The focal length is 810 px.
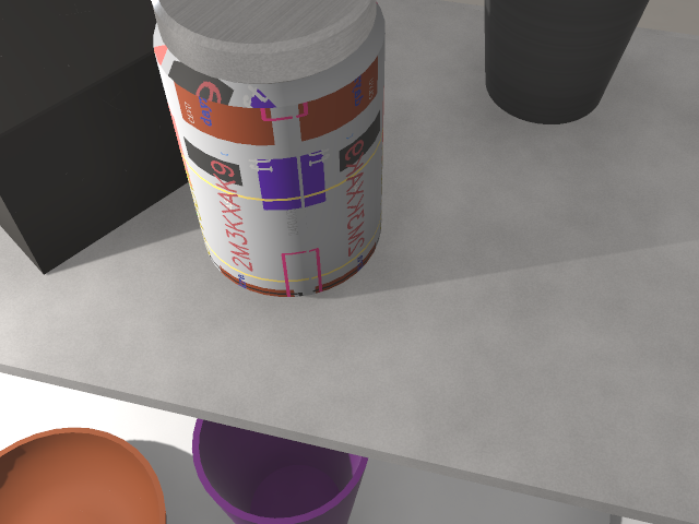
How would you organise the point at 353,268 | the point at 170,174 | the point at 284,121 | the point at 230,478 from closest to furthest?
1. the point at 284,121
2. the point at 353,268
3. the point at 170,174
4. the point at 230,478

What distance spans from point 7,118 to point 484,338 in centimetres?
19.6

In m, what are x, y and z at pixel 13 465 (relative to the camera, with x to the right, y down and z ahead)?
(-0.176, 0.107, 0.426)

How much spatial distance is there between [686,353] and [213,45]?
212 mm

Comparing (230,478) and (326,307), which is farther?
(230,478)

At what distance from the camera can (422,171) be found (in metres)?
0.374

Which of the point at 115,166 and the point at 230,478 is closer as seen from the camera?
the point at 115,166

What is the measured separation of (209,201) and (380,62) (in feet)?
0.263

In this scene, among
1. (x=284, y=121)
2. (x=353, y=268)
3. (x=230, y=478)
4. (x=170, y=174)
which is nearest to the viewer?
(x=284, y=121)

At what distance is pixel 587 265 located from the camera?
34.0cm

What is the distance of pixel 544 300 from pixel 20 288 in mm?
217

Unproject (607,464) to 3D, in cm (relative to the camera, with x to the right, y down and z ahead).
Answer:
(9.2, 7.2, 28.8)

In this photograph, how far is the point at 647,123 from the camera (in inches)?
15.34

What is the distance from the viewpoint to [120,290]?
0.337 metres

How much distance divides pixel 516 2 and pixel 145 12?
0.499 feet

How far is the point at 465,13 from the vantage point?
443 millimetres

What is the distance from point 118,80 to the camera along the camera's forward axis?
0.308 metres

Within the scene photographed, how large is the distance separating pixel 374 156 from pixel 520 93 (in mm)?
119

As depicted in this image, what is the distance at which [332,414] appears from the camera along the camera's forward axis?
0.302 metres

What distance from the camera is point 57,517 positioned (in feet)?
1.405

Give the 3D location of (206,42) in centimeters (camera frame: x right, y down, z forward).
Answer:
(-4.1, -6.3, 23.4)

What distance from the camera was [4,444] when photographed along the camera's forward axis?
1.503ft
